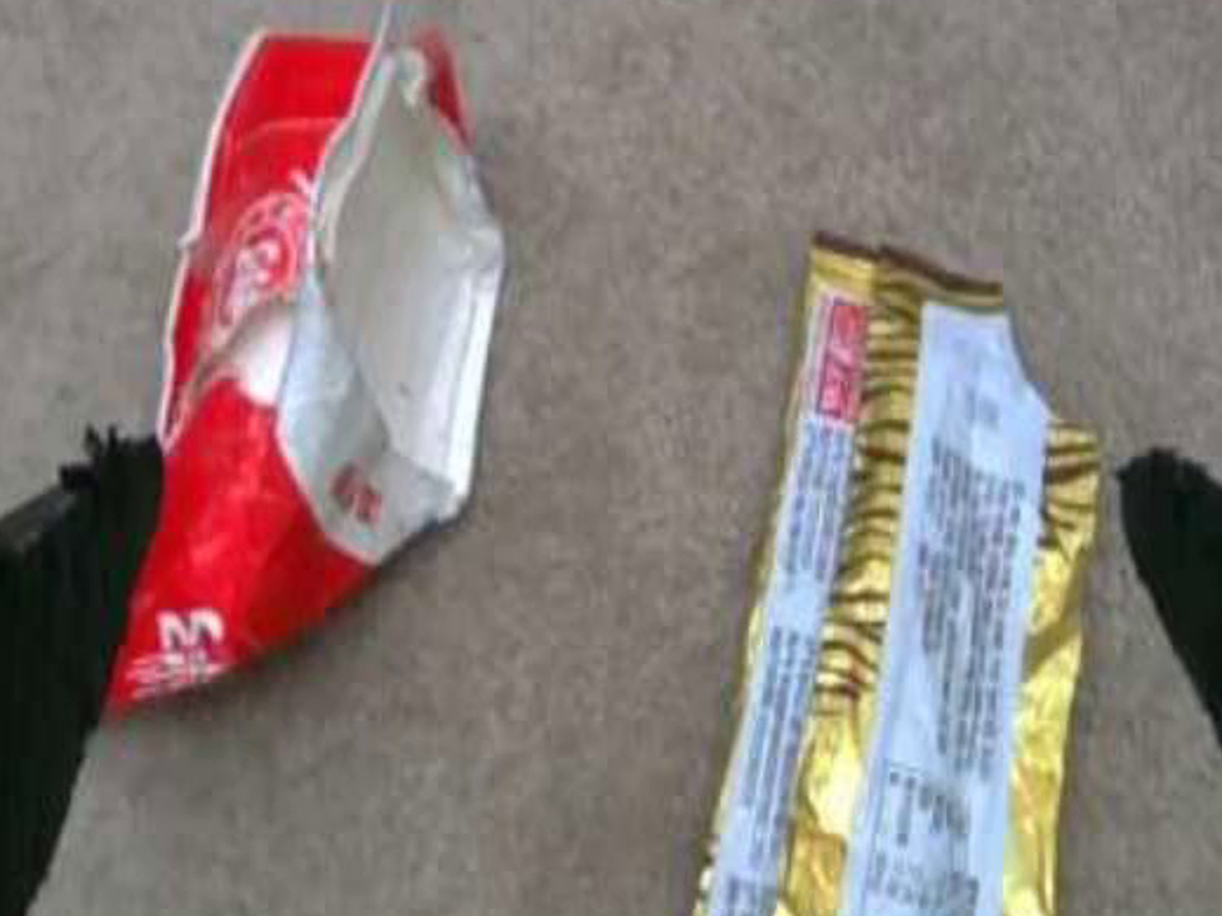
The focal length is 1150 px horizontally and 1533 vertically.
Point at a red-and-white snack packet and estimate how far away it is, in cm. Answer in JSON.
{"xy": [342, 243], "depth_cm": 25.7}
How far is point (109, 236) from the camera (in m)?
0.352
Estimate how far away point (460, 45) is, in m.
0.371
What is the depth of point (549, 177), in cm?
34.3
